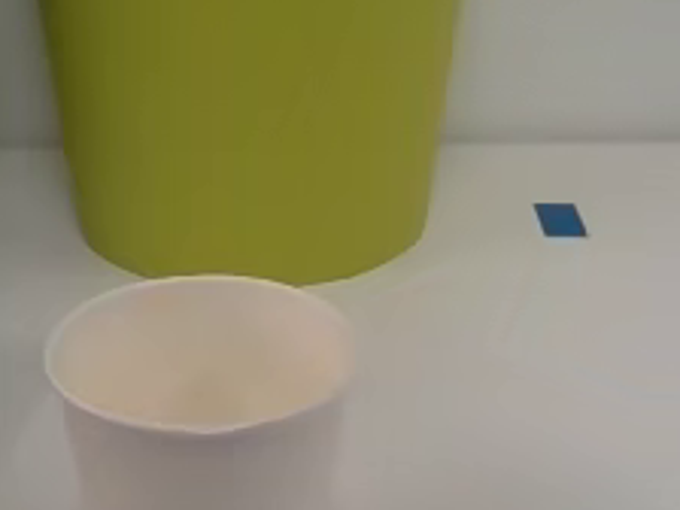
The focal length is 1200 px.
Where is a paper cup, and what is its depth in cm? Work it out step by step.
Position in the image: (201, 447)
Edge pixels: (83, 481), (329, 481)
Span in pixels = 329 - 83 = 246 px
Real span ~ 5.5 cm
Depth = focal length * real span / span in pixels = 1200 * 5.5 / 246 = 26.8 cm
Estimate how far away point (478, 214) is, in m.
0.544
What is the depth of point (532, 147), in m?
0.619
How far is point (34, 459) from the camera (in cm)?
38.0
